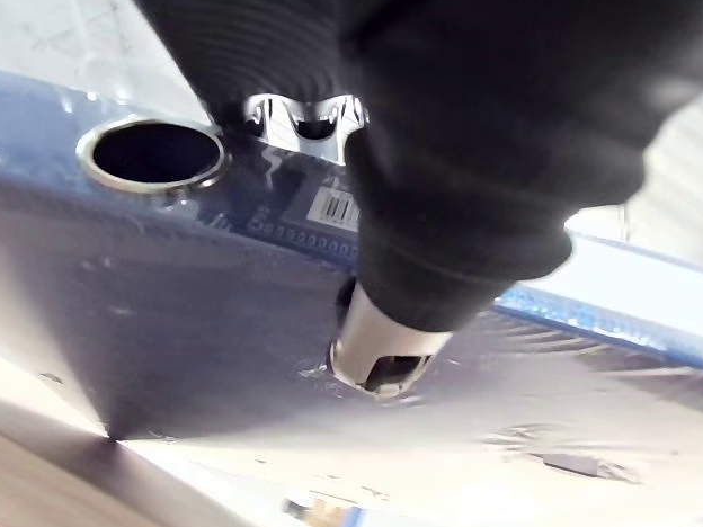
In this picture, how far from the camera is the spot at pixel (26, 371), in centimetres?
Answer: 16.7
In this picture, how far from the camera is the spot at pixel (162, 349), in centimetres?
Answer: 12.4
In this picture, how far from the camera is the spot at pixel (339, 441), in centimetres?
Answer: 15.3
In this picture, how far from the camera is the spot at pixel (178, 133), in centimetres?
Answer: 9.1
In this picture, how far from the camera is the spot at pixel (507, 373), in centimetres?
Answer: 9.3
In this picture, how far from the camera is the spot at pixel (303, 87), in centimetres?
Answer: 7.4
